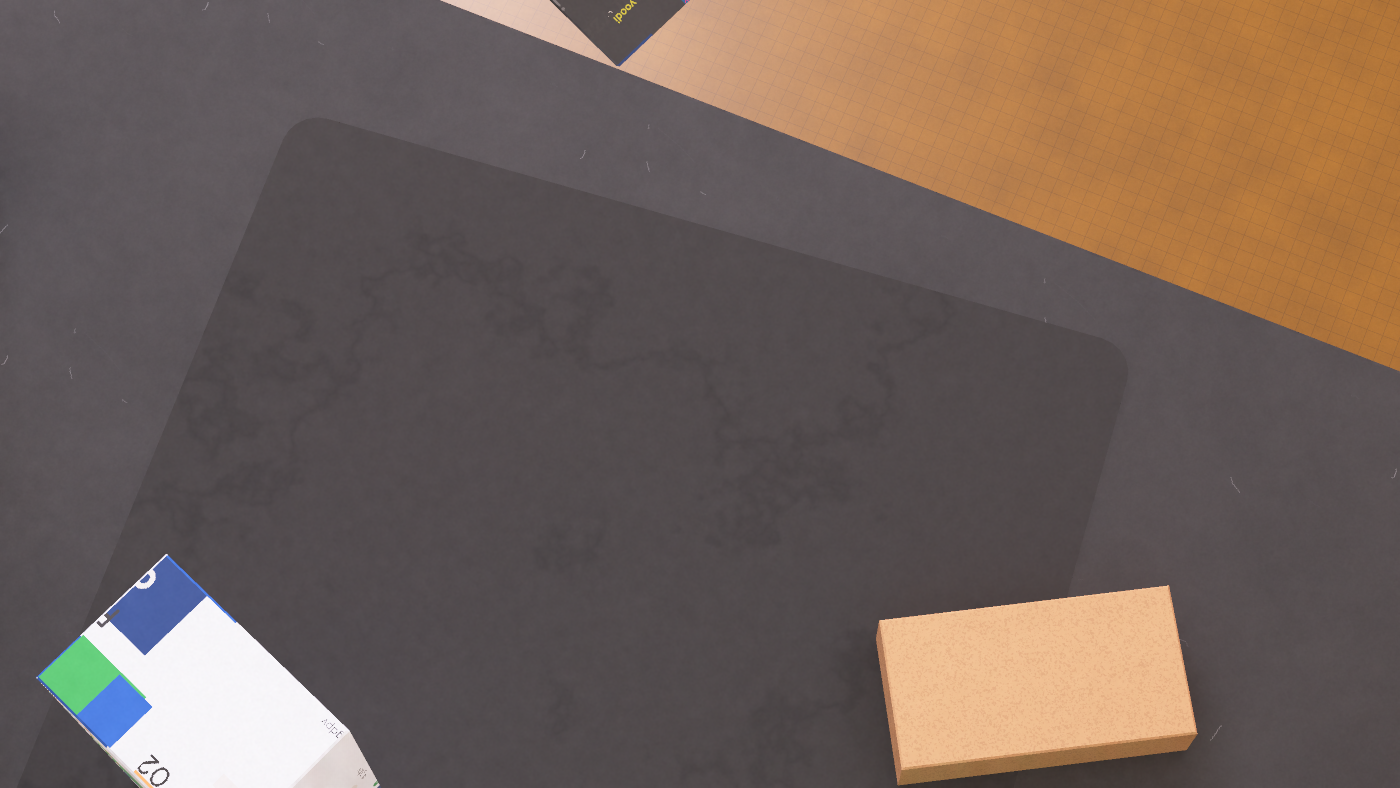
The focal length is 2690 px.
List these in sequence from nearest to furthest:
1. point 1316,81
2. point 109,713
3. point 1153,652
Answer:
point 109,713 → point 1153,652 → point 1316,81

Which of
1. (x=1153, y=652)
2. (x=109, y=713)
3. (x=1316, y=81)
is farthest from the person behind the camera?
(x=1316, y=81)

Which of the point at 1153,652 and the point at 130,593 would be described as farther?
the point at 1153,652

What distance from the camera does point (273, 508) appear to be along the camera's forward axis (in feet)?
3.70

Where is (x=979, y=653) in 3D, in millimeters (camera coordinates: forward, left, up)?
(1072, -111, -103)

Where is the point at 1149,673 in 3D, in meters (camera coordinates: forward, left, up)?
(1.068, -0.178, -0.111)

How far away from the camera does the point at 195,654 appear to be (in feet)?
3.07

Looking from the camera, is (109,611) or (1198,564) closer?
(109,611)

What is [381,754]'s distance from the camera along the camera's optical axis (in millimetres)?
1089

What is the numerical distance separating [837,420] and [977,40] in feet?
2.85

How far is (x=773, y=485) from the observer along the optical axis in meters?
1.13

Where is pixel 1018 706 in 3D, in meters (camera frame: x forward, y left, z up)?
(1.064, -0.126, -0.123)

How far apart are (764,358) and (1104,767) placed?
8.79 inches

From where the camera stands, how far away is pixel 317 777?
3.069 ft

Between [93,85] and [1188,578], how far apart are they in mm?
525

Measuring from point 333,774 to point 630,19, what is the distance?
0.29 meters

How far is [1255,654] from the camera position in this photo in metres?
1.10

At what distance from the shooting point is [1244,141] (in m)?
1.92

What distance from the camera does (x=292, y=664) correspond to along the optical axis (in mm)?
1103

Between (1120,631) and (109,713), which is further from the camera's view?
(1120,631)

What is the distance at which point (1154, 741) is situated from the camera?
106.3 centimetres

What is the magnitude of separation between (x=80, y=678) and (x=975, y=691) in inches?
13.79

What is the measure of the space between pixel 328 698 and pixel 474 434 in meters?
0.13
